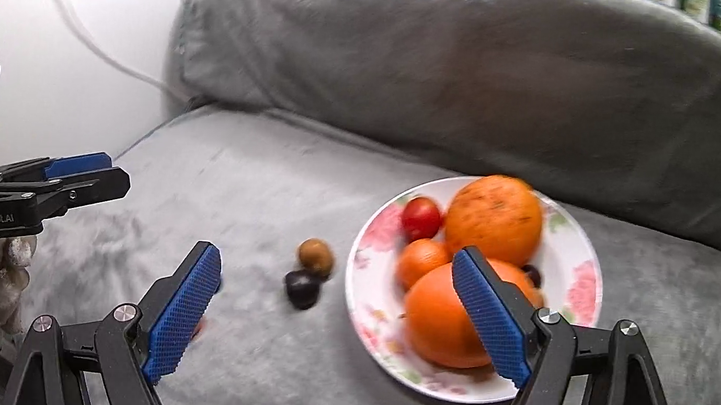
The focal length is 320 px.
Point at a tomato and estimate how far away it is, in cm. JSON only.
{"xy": [420, 216], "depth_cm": 21.7}
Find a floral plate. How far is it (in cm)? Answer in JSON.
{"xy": [565, 260], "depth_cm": 18.1}
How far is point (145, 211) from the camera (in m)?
0.317
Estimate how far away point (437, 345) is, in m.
0.138
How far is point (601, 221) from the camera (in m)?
0.216
